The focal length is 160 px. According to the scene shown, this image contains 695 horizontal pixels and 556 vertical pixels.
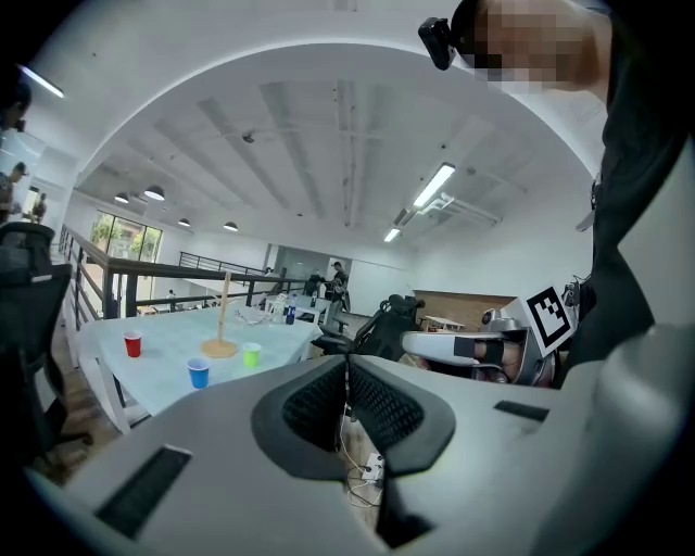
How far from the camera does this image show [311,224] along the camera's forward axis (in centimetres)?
622.8

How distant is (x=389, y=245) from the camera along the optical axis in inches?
246.94

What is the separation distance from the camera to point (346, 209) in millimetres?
5124

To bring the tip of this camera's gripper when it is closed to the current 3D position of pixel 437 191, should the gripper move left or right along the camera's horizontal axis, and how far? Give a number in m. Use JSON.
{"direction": "right", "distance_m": 1.615}

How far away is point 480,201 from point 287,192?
5.638m

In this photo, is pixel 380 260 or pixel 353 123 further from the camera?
pixel 380 260

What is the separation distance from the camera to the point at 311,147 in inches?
117.52

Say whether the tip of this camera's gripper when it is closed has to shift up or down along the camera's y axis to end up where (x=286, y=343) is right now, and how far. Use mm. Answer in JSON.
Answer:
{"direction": "down", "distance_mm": 346}

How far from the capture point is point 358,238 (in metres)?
6.224

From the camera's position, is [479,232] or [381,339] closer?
[381,339]

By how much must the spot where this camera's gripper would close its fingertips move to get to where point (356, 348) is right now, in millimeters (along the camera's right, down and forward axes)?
(118, 792, 1664)

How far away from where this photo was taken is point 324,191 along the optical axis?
15.738 ft

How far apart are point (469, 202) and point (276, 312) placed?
4.101 m

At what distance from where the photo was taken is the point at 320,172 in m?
3.835

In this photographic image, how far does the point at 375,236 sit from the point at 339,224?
147.1 cm

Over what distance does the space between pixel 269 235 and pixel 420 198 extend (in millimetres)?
5597

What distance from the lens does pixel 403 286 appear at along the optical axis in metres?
6.147

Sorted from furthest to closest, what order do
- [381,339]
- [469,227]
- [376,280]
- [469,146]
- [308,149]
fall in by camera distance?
[376,280]
[469,227]
[308,149]
[469,146]
[381,339]

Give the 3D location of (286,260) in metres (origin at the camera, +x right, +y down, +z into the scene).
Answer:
(-2.323, -0.543, 6.206)

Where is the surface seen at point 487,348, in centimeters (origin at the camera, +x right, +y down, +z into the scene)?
(14.7, 7.7, 13.1)

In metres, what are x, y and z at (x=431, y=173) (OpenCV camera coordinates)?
(1.709, -2.006, 2.752)

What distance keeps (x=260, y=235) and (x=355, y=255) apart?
3937 millimetres

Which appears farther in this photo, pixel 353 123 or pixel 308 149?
pixel 308 149

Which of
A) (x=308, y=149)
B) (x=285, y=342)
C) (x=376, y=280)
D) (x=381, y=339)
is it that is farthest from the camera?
(x=376, y=280)

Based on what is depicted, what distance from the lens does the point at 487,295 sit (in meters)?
2.692

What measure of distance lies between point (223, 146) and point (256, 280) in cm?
381.8

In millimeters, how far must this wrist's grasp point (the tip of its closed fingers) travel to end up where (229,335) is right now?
949
